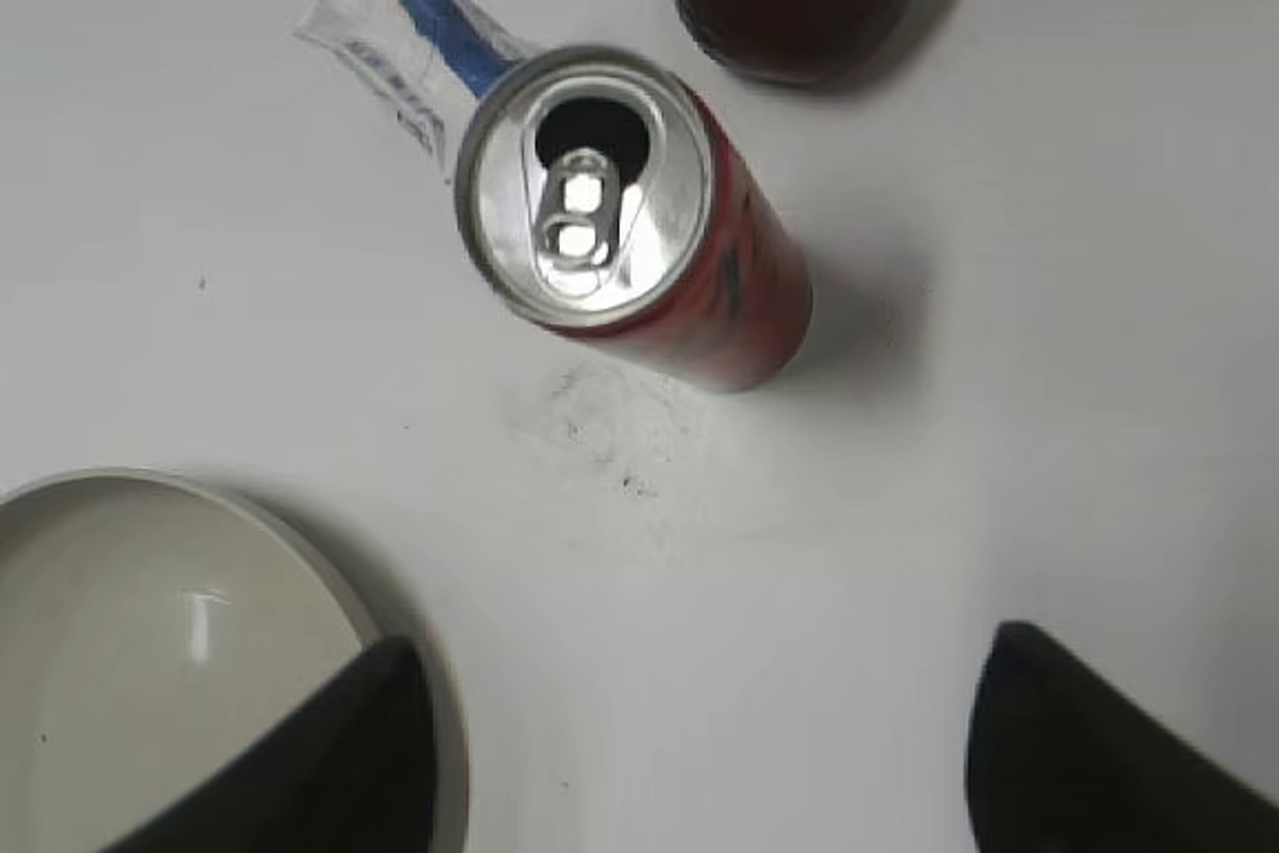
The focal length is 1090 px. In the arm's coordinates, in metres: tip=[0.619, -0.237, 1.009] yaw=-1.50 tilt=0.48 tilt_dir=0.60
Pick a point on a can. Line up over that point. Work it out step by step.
Can: at (618, 223)
Going straight down, the gripper lands at: (877, 564)
Offset right in the picture ≈ -0.038 m
Offset up in the picture ≈ 0.076 m
Picture right, in the arm's axes = (cos(yaw), sin(yaw)) = (cos(-1.50), sin(-1.50)) = (0.071, -0.997)
Picture up, in the arm's axes = (-sin(yaw), cos(yaw)) = (0.997, 0.071)
Move = offset right × picture right + offset up × picture up = -0.038 × (0.071, -0.997) + 0.076 × (0.997, 0.071) = (0.073, 0.043) m
New position = tip + move = (0.619, -0.237) + (0.073, 0.043) = (0.692, -0.194) m
Distance to move = √(0.073² + 0.043²) = 0.085 m
Lined up before moving (within 0.02 m)? 0.085 ≥ 0.02, so no
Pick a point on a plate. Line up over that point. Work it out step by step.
Plate: at (169, 620)
Going straight down, the gripper lands at: (877, 564)
Offset right in the picture ≈ -0.248 m
Offset up in the picture ≈ -0.022 m
Picture right, in the arm's axes = (cos(yaw), sin(yaw)) = (cos(-1.50), sin(-1.50)) = (0.071, -0.997)
Picture up, in the arm's axes = (-sin(yaw), cos(yaw)) = (0.997, 0.071)
Move = offset right × picture right + offset up × picture up = -0.248 × (0.071, -0.997) + (-0.022) × (0.997, 0.071) = (-0.040, 0.246) m
New position = tip + move = (0.619, -0.237) + (-0.040, 0.246) = (0.579, 0.009) m
Distance to move = √((-0.040)² + 0.246²) = 0.249 m
Lined up before moving (within 0.02 m)? 0.249 ≥ 0.02, so no
